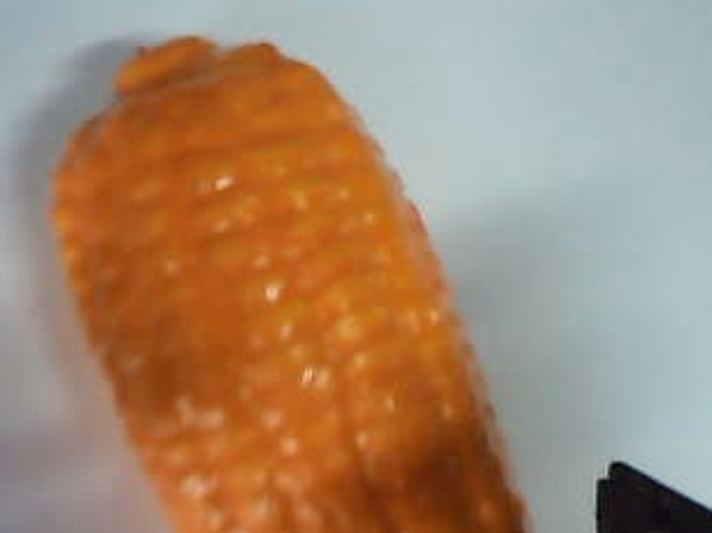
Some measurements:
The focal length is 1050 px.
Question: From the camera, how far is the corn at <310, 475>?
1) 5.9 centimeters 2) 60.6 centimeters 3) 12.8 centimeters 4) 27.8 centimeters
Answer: 3

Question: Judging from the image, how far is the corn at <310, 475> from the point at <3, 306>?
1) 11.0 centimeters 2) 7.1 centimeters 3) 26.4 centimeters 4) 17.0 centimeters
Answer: 2

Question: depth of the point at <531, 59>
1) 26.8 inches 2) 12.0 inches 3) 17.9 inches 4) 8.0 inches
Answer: 4

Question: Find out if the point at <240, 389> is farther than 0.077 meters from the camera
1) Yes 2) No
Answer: 1

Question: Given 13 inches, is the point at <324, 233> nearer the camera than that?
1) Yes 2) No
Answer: 1

